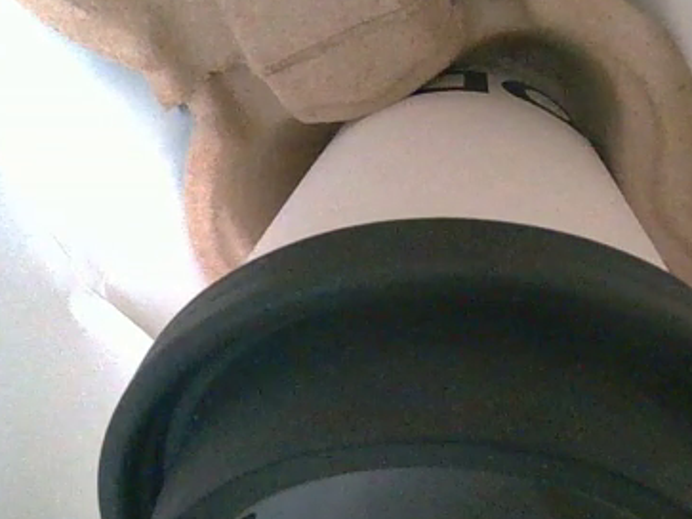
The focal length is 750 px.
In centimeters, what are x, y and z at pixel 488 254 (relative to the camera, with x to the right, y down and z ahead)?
(1.5, 0.0, 7.6)

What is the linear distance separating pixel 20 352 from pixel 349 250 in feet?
0.501

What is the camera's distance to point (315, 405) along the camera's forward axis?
71 millimetres

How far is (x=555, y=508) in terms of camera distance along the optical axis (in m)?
0.071

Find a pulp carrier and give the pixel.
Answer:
[319, 14]

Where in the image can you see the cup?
[454,176]

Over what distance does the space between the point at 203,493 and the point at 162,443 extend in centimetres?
2.1

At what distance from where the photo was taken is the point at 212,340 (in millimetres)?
81

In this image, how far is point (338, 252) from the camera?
8.1 centimetres

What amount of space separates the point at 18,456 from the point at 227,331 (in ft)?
0.500

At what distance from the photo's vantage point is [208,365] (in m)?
0.084

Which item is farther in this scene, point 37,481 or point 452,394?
point 37,481

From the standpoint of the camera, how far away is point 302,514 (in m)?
0.077

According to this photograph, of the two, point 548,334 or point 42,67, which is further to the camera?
point 42,67

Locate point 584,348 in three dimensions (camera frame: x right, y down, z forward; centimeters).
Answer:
(2.5, 0.9, 7.5)

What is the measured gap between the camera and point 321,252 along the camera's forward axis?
8.2 cm

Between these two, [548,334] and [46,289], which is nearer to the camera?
[548,334]

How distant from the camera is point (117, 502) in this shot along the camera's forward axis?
0.298 feet

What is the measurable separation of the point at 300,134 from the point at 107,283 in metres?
0.069
